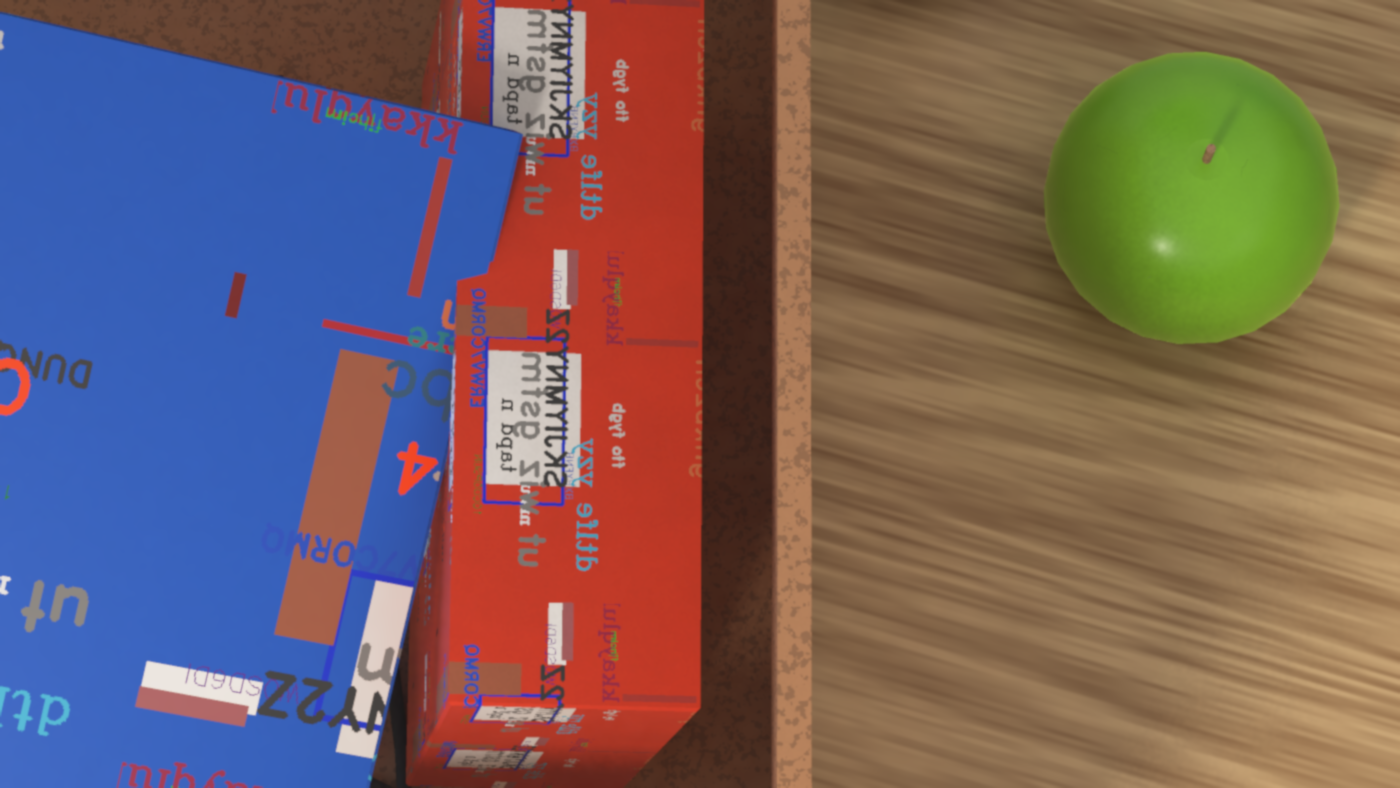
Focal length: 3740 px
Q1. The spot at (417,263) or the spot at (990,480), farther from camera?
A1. The spot at (990,480).

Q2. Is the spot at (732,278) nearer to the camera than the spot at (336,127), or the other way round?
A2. The spot at (336,127).

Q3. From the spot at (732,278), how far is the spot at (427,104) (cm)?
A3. 10.2 cm.

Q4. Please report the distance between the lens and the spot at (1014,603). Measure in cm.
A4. 106.1 cm.

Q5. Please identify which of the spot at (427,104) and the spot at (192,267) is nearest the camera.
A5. The spot at (192,267).

